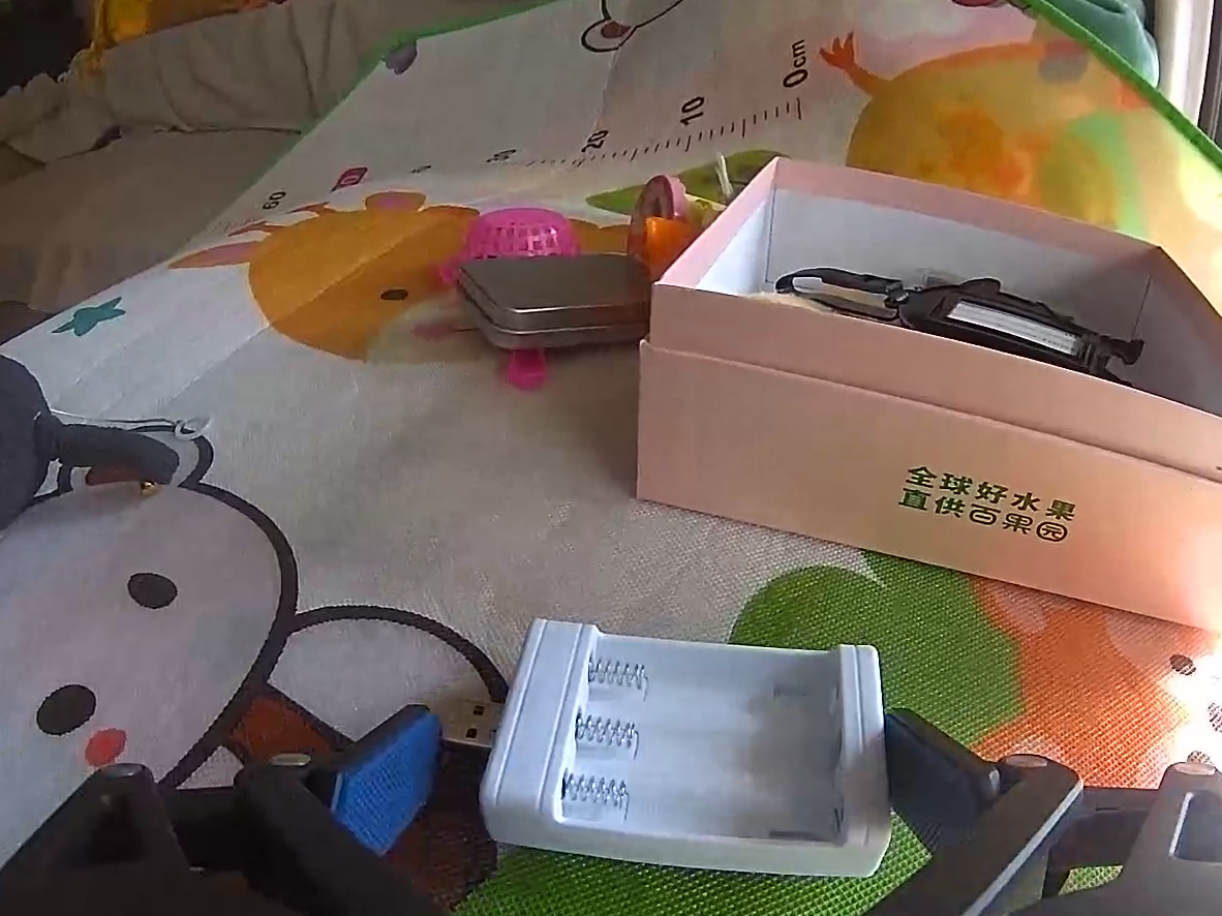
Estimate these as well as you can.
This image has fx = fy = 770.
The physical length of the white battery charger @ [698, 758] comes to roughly 6.3 centimeters.
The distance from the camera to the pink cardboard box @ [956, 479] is 19.0 centimeters.
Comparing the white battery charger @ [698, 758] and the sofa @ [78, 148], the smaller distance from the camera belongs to the white battery charger.
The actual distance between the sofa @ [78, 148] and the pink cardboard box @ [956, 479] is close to 218.2 centimeters.
